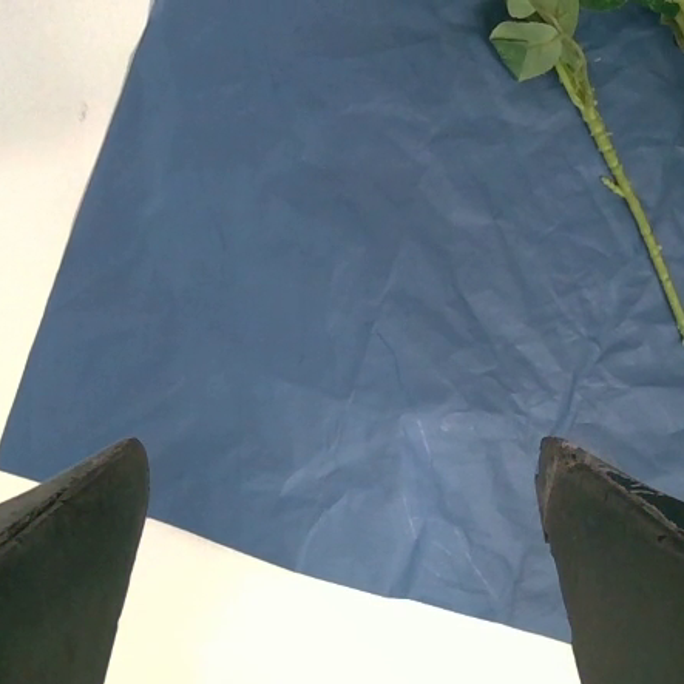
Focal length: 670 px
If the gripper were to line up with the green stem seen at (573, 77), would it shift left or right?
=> From what I can see, right.
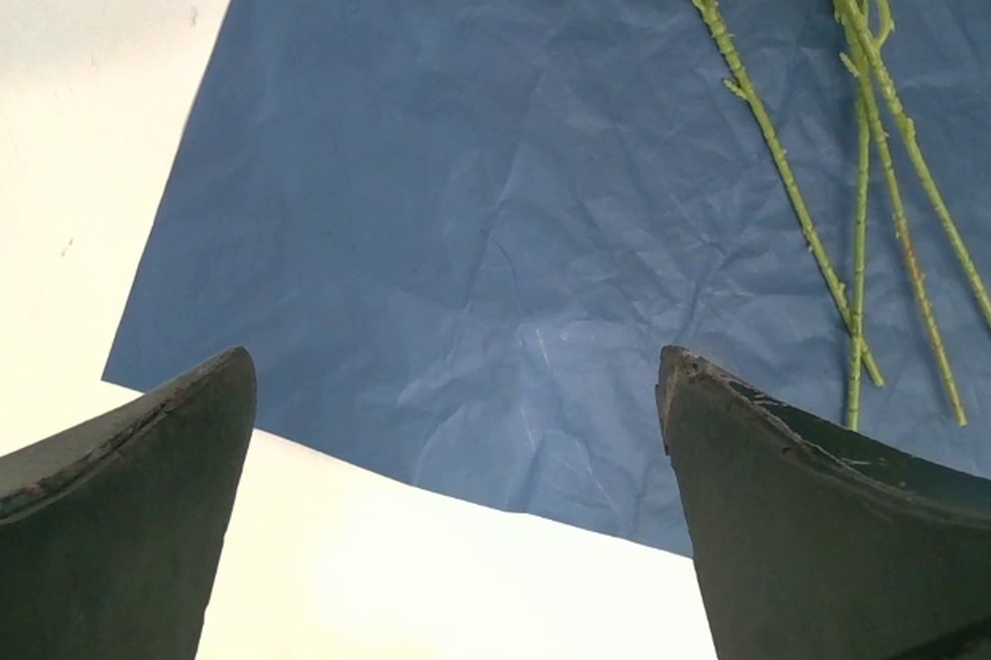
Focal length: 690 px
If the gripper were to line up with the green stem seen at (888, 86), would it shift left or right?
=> From what I can see, right.
